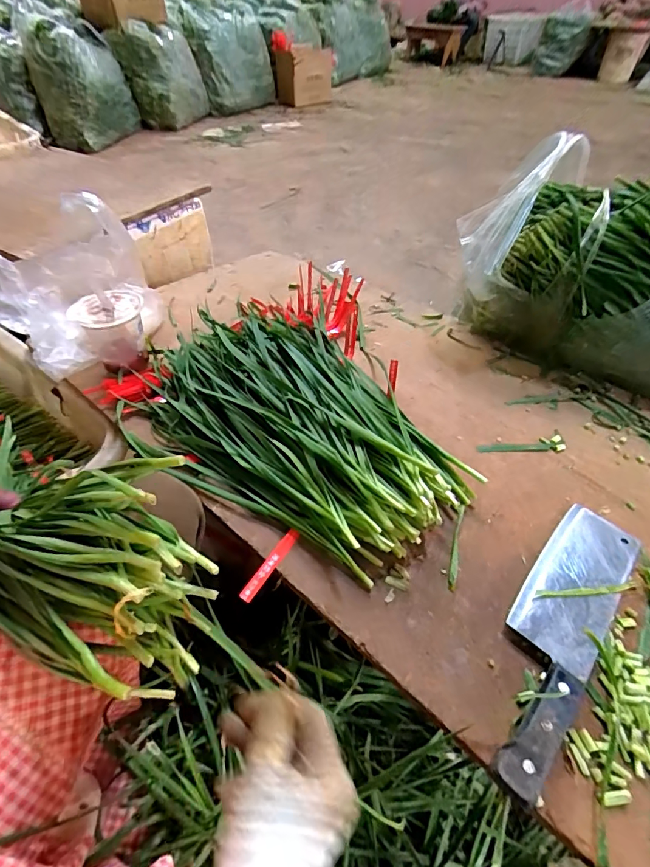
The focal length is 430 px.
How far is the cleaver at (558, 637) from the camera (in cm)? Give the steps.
Edge pixels: (600, 517), (499, 776)
True size ≈ 23.6 cm
Size in pixels = √((600 − 499)² + (776 − 517)²) = 278 px
Distance from the camera = focal length × true size / size in pixels = 430 × 23.6 / 278 = 36.5 cm
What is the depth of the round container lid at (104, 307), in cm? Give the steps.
Edge pixels: (68, 318), (140, 302)
True size ≈ 9.4 cm
Size in pixels = √((140 − 68)² + (318 − 302)²) = 74 px
Distance from the camera = focal length × true size / size in pixels = 430 × 9.4 / 74 = 54.6 cm
